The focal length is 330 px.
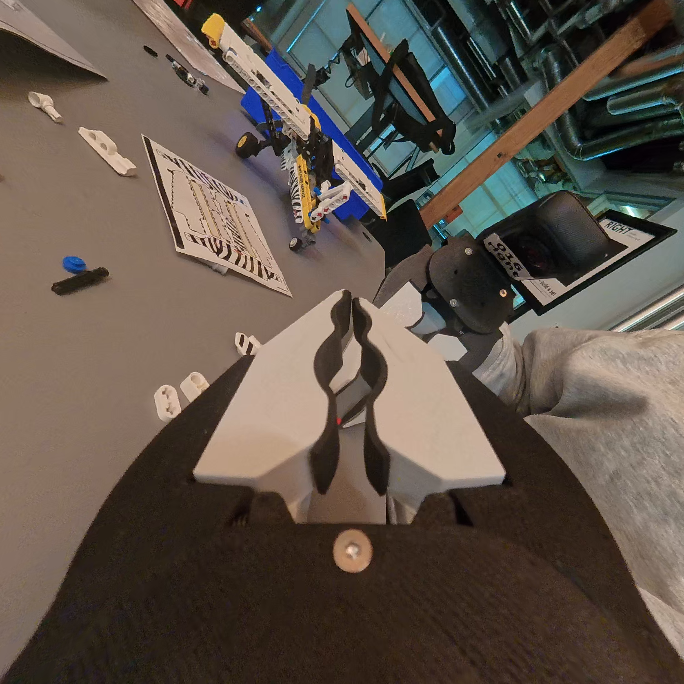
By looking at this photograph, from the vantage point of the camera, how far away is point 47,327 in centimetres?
12.9

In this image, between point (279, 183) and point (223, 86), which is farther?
point (223, 86)

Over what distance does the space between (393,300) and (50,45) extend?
29.7 centimetres

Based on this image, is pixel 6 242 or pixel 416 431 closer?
pixel 416 431

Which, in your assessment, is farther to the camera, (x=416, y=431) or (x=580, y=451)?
(x=580, y=451)

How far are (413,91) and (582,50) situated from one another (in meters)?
3.030

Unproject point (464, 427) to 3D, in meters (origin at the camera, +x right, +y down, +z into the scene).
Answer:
(0.028, 0.019, 0.074)

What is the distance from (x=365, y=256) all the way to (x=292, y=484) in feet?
1.925

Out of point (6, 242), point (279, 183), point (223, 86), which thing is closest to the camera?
point (6, 242)

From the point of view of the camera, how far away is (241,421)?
0.257 feet

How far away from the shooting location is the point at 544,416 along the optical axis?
0.327 metres

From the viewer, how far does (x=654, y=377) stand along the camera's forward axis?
0.908ft

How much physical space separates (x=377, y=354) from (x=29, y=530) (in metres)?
0.106

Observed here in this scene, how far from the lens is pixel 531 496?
0.061m

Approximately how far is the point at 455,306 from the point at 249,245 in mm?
180

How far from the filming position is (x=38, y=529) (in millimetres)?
97

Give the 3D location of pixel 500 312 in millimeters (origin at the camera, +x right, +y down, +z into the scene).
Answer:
(118, -23, 237)

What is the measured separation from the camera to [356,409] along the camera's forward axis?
8.48 inches

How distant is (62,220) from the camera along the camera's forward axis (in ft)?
0.532

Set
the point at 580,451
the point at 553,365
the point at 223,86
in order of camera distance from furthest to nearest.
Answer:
the point at 223,86
the point at 553,365
the point at 580,451

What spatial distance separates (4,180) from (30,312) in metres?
0.075

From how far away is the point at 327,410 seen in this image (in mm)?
80

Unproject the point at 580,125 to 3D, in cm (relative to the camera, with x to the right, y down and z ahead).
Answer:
(258.1, -234.8, 330.6)
